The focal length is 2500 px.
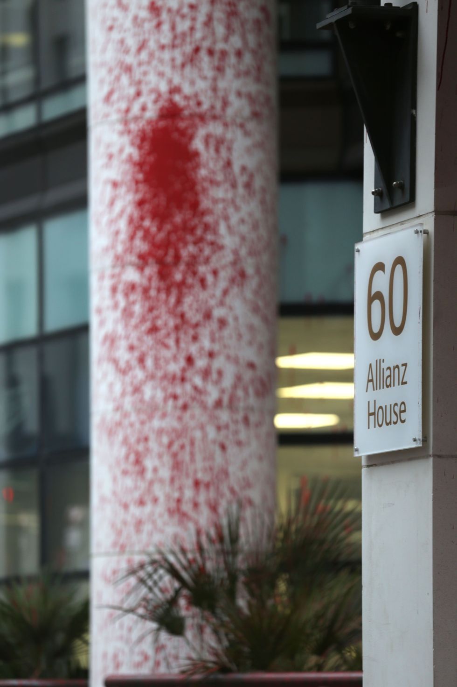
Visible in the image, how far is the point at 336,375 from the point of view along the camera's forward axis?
78.1 feet

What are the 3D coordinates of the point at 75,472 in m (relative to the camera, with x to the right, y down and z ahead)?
(-1.59, 1.33, 25.83)

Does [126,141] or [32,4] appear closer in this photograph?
[126,141]

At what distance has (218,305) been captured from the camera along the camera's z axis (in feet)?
54.3

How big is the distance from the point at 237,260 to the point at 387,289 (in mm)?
8600

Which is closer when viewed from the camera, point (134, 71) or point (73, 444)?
point (134, 71)

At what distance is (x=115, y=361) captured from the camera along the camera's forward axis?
16664mm

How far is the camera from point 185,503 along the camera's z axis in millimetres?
16255

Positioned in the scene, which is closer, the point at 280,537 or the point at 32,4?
the point at 280,537

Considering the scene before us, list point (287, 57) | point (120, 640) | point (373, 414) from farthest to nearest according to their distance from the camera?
point (287, 57)
point (120, 640)
point (373, 414)

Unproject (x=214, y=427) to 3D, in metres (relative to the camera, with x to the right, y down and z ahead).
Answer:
(-0.09, 0.55, 16.44)

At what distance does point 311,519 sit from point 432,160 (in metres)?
6.85

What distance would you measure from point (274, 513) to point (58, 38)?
38.7 feet

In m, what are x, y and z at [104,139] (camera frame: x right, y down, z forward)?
(-0.85, -1.39, 17.10)

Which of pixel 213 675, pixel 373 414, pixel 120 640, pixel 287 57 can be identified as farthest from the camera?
pixel 287 57

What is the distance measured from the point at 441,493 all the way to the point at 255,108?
9.79 meters

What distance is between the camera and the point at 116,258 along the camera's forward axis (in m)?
16.8

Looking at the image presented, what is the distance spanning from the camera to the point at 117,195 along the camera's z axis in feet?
55.4

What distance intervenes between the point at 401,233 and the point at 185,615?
735 centimetres

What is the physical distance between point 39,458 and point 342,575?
1274 centimetres

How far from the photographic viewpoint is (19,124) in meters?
27.5

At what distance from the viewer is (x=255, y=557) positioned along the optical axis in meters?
14.6

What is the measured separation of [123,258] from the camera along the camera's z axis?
16.7 metres
